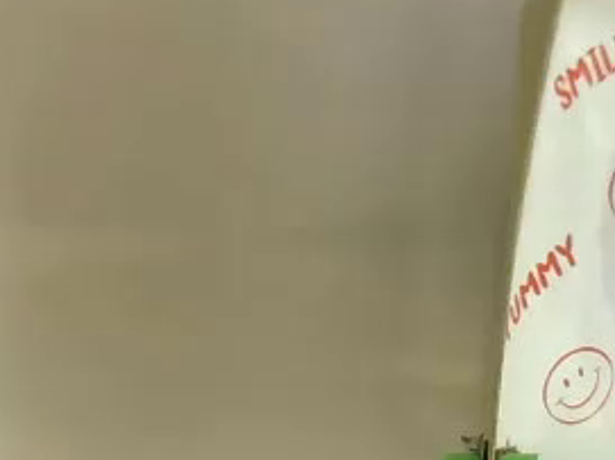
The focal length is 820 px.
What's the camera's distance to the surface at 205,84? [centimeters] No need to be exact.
31 cm
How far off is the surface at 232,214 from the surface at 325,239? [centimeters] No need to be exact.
4 cm
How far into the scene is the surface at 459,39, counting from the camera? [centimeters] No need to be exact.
29 cm
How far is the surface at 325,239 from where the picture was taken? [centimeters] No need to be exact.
31 cm
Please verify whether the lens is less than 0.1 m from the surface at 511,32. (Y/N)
N
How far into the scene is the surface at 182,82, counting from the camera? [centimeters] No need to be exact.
31 cm
